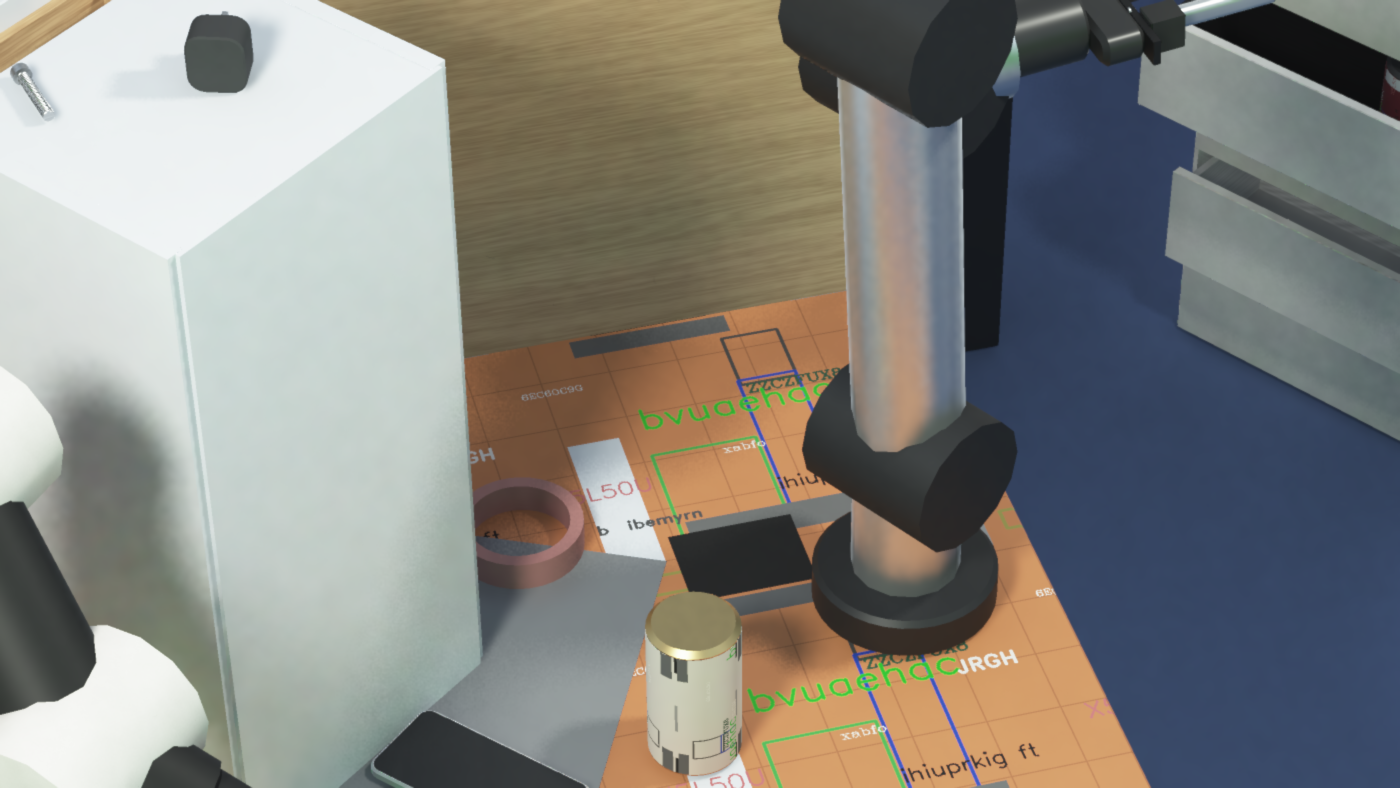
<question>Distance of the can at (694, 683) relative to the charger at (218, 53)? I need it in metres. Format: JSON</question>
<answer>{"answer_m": 0.55}</answer>
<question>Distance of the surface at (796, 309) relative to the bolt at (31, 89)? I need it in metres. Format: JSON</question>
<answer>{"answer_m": 0.84}</answer>
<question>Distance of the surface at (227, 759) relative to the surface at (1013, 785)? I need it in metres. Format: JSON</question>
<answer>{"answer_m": 0.54}</answer>
